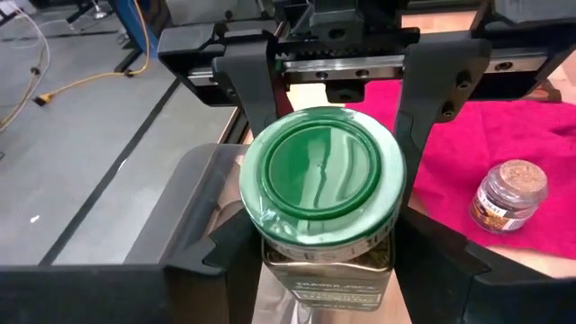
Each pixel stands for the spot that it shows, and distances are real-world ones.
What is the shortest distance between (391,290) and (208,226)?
0.189 metres

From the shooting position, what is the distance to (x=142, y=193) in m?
1.567

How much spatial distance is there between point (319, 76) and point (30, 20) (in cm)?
478.8

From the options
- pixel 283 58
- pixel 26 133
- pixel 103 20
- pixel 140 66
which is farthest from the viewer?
pixel 103 20

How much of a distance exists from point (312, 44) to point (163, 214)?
0.181 metres

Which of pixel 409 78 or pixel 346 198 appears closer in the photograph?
pixel 346 198

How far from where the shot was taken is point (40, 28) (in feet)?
10.940

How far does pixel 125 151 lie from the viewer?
1809 mm

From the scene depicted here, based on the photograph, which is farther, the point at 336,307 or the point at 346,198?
the point at 336,307

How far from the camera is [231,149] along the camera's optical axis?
27.1 centimetres

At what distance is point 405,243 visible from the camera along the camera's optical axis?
0.087 metres

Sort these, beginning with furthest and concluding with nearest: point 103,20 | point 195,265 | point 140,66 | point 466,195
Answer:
point 103,20 → point 140,66 → point 466,195 → point 195,265

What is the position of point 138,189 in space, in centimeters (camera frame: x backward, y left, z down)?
(-159.2, 83.7, 13.4)

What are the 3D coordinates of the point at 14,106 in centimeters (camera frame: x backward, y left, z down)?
(-238.9, 228.2, -48.4)

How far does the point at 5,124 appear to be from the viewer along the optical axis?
2.272 m

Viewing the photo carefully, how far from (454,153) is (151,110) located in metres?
2.139

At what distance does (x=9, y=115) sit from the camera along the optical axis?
2.340 metres

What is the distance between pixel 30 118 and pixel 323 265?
303.0cm

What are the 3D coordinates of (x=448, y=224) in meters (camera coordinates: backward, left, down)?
(-0.256, -0.140, 0.053)

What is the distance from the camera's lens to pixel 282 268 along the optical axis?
0.293 feet

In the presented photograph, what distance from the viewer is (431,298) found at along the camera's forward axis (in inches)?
2.95

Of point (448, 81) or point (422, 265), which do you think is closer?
point (422, 265)

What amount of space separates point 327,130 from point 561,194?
0.941ft
